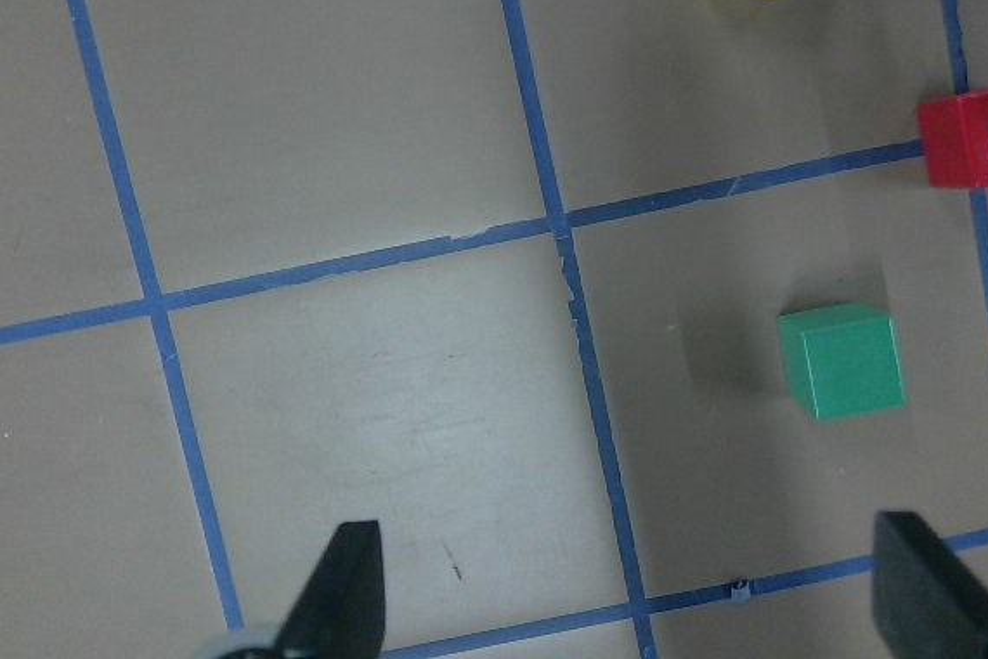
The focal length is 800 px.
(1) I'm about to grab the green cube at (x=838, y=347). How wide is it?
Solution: Roughly 61 mm.
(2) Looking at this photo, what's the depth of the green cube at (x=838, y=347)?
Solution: Roughly 423 mm.
